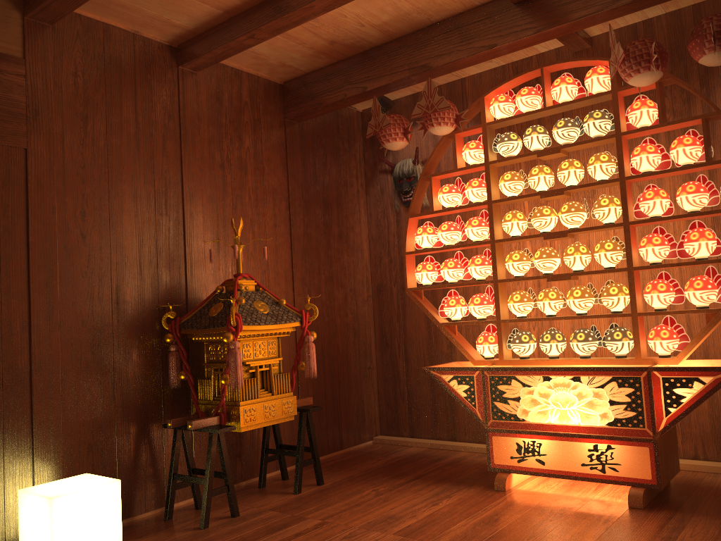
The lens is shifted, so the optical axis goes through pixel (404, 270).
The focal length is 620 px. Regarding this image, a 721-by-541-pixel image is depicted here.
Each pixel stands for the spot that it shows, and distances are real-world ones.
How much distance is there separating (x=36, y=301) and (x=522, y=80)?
8.75 feet

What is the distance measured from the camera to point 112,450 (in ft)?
9.94

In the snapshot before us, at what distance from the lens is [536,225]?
10.8ft

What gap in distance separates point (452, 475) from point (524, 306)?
106 centimetres

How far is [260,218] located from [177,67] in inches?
38.9

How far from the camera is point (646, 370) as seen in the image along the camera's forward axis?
2830 millimetres

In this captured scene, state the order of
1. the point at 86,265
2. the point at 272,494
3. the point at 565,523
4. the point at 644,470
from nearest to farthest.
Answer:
the point at 565,523 → the point at 644,470 → the point at 86,265 → the point at 272,494

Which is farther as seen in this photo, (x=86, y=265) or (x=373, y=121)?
(x=373, y=121)

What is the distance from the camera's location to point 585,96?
3294 millimetres

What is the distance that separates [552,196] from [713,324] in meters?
0.99

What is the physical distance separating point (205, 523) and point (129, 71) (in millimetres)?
2320

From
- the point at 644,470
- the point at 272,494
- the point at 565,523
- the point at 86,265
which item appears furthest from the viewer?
the point at 272,494

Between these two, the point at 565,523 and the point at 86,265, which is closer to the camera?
the point at 565,523

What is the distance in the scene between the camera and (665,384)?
2.78 m

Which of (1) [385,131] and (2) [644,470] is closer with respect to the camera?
(2) [644,470]

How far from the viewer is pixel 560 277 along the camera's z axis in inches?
126

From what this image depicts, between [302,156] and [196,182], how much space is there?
923mm

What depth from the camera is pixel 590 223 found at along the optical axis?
3.76 metres

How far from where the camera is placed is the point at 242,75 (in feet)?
12.8

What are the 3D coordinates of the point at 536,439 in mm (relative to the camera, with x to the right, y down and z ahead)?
(669, 853, 3136)

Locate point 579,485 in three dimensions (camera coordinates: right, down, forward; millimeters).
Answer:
(895, 1099, 3181)

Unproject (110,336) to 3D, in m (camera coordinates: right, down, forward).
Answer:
(-1.45, 0.33, 3.07)

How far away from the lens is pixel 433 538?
2.57 metres
